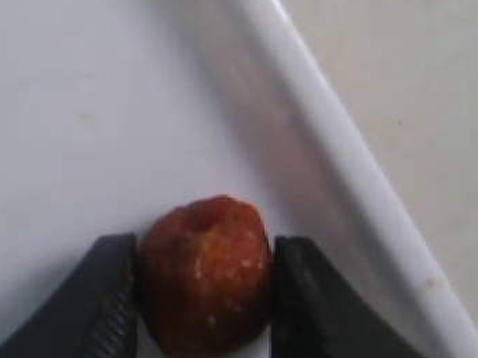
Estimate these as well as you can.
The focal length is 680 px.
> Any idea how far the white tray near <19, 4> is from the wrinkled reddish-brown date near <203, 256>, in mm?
I get 54 millimeters.
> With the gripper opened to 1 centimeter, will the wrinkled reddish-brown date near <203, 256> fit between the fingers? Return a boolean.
False
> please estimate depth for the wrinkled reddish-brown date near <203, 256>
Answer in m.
Maybe 0.104 meters.
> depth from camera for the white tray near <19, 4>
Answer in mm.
Roughly 118 millimeters.
